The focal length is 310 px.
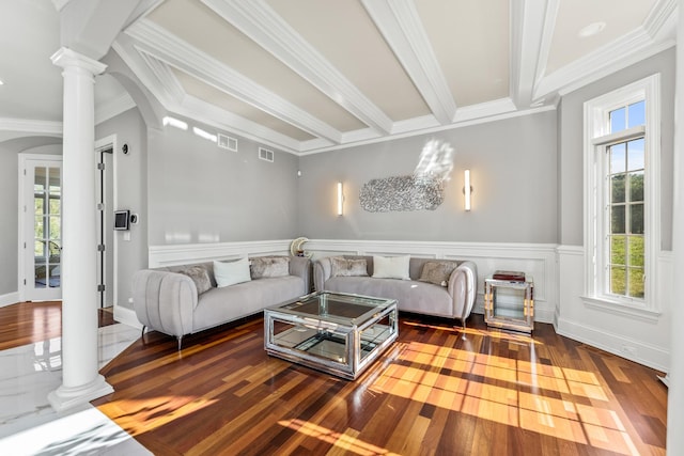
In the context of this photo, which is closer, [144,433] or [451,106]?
[144,433]

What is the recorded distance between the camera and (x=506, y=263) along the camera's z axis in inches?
163

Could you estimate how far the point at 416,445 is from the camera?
172 centimetres

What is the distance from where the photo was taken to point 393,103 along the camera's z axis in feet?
13.3

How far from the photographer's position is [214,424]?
6.26ft

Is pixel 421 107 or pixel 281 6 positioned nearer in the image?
pixel 281 6

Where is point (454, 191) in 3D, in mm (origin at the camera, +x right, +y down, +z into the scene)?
(1640, -528, 4477)

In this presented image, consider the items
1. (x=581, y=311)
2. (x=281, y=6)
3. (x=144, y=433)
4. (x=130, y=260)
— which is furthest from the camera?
(x=130, y=260)

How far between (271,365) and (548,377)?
2273mm

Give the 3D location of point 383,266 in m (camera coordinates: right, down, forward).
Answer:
(0.60, 0.56, 4.49)

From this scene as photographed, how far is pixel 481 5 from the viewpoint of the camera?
2.33m

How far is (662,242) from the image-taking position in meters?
2.58

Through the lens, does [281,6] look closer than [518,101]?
Yes

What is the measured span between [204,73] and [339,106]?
1.77 meters

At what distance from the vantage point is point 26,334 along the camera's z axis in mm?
3514

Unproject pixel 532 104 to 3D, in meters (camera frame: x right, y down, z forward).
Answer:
(2.34, -1.52, 3.78)

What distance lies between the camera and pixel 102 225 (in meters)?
4.50

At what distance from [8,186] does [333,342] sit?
5910 mm

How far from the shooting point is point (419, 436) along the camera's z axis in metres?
1.79

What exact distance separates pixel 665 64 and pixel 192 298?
15.5 ft

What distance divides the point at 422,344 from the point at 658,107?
116 inches

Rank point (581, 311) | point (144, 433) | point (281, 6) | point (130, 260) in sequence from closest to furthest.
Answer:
point (144, 433) < point (281, 6) < point (581, 311) < point (130, 260)

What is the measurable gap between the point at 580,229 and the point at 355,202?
10.3 feet
